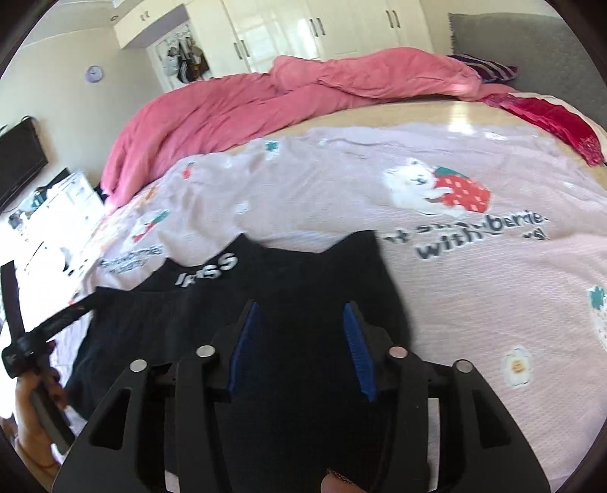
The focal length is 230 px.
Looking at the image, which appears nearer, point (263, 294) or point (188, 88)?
point (263, 294)

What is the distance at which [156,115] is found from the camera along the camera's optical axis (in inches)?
26.08

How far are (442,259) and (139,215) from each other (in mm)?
673

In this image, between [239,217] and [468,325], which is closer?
[468,325]

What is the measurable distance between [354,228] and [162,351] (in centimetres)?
25.3

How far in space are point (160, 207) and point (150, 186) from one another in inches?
16.95

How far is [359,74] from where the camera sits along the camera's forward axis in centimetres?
70.6

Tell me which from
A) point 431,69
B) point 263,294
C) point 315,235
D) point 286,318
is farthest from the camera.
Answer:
point 431,69

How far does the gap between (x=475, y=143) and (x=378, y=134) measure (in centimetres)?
20.5

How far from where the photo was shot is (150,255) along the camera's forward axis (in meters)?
0.358

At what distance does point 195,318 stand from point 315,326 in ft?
0.434

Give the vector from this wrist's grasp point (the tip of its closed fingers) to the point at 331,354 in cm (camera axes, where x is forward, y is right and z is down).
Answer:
(2.7, 2.0, 4.0)

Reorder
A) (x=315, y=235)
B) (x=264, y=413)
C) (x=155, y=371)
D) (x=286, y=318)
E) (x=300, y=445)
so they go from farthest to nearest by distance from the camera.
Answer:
(x=315, y=235) → (x=286, y=318) → (x=264, y=413) → (x=300, y=445) → (x=155, y=371)

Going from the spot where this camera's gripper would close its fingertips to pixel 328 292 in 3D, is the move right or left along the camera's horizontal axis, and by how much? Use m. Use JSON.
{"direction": "right", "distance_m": 0.022}

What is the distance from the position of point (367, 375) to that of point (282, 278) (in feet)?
0.537

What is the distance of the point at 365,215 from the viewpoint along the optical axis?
0.273m

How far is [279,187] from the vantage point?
1.270 feet

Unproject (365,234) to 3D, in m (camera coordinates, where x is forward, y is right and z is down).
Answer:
(0.236, 0.066, -0.016)

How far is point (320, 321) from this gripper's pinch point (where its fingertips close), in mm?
56

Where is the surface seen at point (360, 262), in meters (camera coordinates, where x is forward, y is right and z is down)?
(0.210, 0.054, 0.012)

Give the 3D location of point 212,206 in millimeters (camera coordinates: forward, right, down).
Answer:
(402, -164, -79)

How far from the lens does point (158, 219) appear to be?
454 millimetres

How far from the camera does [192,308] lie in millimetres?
236

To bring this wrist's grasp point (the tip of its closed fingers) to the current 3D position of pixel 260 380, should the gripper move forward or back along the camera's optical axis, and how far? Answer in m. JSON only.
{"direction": "forward", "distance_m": 0.026}

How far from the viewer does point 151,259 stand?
34.9 centimetres

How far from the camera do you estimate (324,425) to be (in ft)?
0.399

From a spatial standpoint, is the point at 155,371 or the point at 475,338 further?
the point at 475,338
